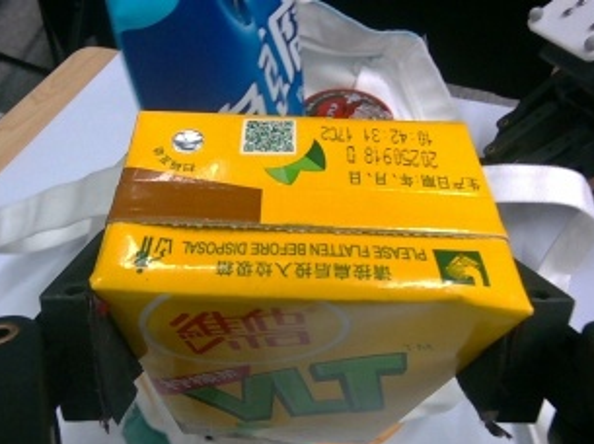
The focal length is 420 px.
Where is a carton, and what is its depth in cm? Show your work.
Pixel: (300, 293)
Endpoints: (94, 271), (522, 286)
Size in pixels = sqrt((522 - 94)^2 + (286 - 271)^2) = 428 px
Physical size: about 6.7 cm
Distance from the camera = focal length * physical size / size in pixels = 420 * 6.7 / 428 = 6.6 cm
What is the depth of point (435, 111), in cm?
31.7
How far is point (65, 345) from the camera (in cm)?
6.9
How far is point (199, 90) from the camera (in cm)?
13.7
